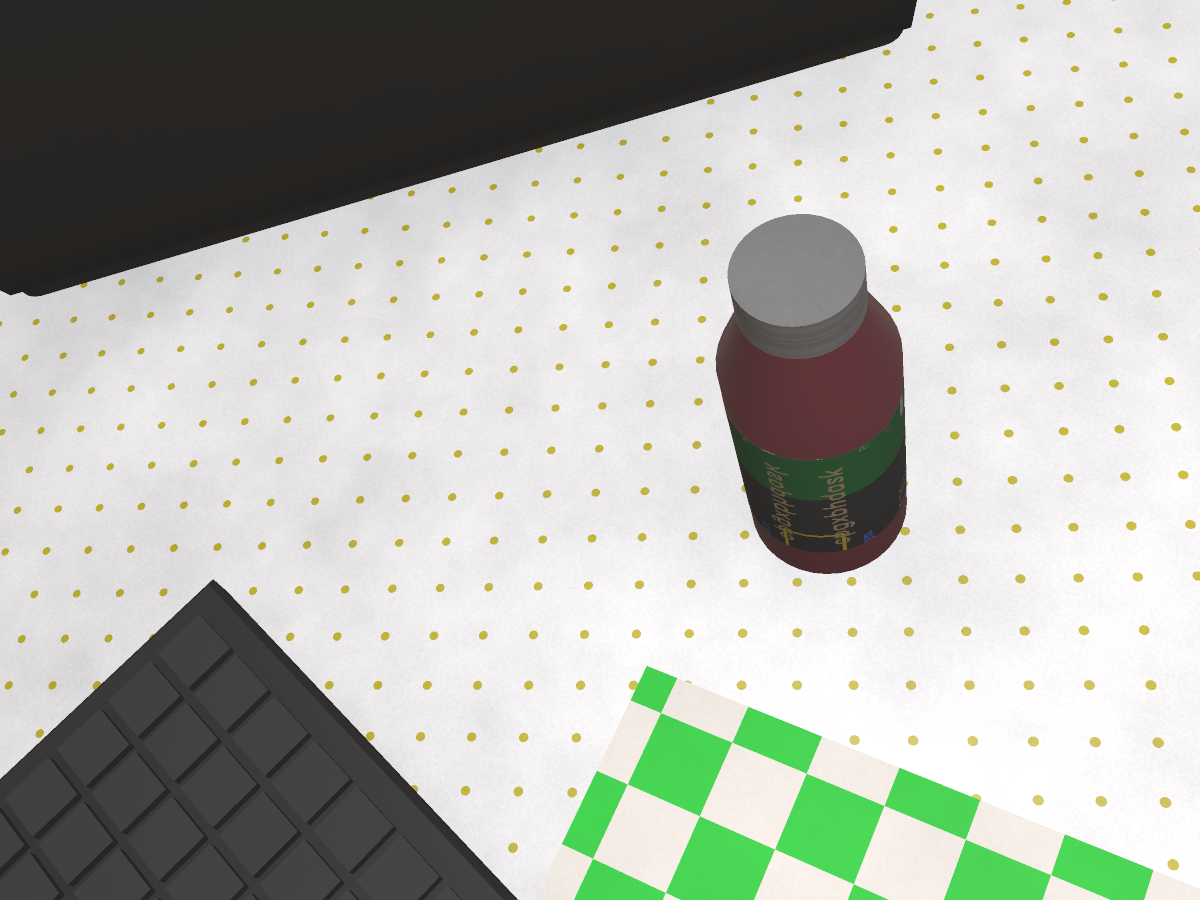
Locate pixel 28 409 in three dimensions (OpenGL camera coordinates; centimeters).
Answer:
(-19.9, 1.4, -48.0)

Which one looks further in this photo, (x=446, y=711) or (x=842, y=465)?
(x=446, y=711)

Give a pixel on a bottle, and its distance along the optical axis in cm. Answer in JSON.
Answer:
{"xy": [814, 395], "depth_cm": 31.3}

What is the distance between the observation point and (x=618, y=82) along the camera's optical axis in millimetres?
454

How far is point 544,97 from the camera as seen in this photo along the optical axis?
1.479 feet

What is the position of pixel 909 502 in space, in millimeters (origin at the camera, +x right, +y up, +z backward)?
(89, -15, -396)

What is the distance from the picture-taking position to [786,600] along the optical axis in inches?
15.32

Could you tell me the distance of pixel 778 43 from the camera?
1.496 ft

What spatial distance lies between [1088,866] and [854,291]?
0.158m

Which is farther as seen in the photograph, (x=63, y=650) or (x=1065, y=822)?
(x=63, y=650)

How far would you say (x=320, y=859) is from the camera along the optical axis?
0.363m

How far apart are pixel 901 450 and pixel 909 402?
0.059m

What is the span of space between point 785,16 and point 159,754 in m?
0.293

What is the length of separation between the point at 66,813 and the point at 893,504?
0.246 metres

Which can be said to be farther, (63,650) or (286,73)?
(63,650)

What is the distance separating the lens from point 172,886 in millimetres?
368

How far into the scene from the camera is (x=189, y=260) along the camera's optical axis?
0.498 m

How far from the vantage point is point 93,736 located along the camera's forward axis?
394 mm
